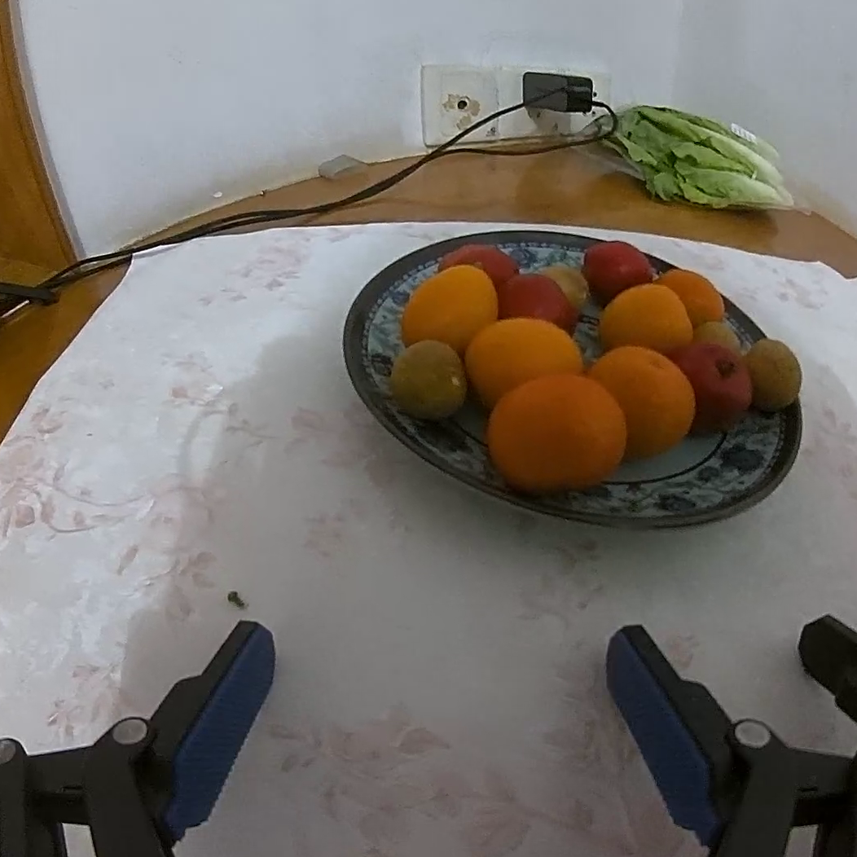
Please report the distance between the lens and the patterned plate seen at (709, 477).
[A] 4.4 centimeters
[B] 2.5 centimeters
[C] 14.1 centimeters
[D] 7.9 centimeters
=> [C] 14.1 centimeters
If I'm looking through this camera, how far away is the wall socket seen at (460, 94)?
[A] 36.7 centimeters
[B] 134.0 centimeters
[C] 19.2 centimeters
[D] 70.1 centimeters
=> [A] 36.7 centimeters
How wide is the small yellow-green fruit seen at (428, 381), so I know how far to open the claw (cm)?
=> 2.2 centimeters
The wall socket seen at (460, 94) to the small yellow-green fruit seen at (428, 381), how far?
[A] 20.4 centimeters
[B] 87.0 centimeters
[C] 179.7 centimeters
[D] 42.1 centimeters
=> [D] 42.1 centimeters
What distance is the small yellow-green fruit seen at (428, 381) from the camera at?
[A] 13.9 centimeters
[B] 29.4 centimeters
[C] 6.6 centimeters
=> [A] 13.9 centimeters
